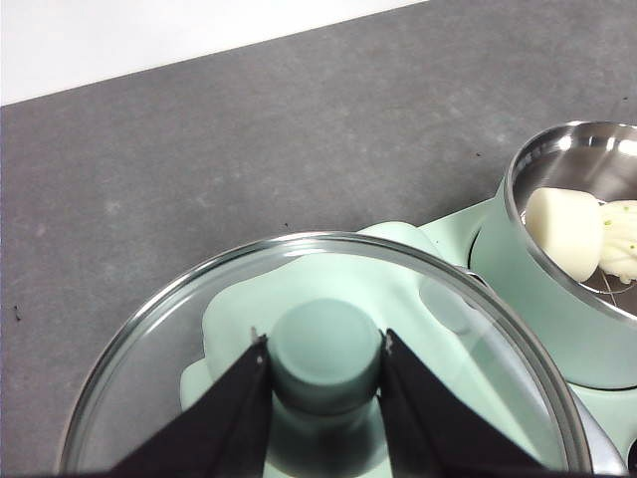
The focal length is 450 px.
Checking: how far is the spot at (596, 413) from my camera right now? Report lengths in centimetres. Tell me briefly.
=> The estimated depth of the spot at (596, 413) from the camera is 28.0 cm.
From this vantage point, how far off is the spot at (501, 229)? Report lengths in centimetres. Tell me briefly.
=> The depth of the spot at (501, 229) is 28.2 cm.
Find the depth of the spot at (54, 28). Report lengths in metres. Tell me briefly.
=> The camera is separated from the spot at (54, 28) by 0.468 m.
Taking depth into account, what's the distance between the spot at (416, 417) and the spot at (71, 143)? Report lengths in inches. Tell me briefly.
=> distance from the spot at (416, 417) to the spot at (71, 143) is roughly 19.9 in
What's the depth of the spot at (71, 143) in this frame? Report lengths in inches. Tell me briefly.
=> From where the picture was taken, the spot at (71, 143) is about 18.8 in away.
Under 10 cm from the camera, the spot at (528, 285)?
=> Nope
